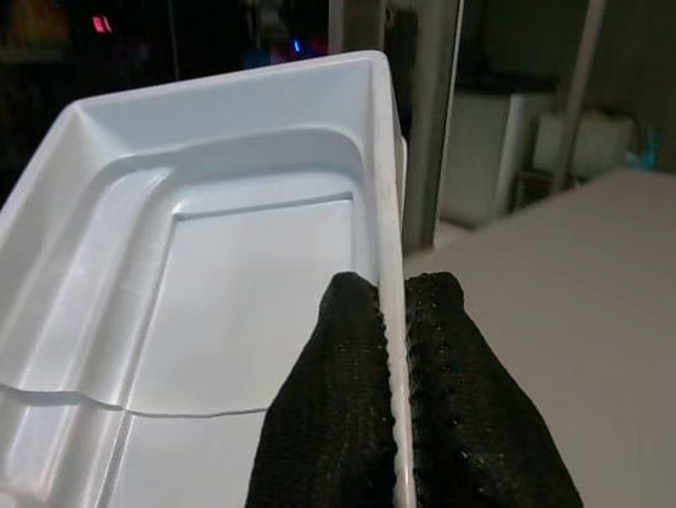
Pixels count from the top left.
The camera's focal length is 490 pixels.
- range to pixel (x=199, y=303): 5.5 inches
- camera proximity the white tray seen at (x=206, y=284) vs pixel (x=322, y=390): pixel (x=322, y=390)
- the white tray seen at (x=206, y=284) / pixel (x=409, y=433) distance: 3.5 inches
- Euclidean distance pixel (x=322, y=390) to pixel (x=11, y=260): 4.3 inches
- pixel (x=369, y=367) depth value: 2.6 inches
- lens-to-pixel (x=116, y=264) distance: 5.6 inches
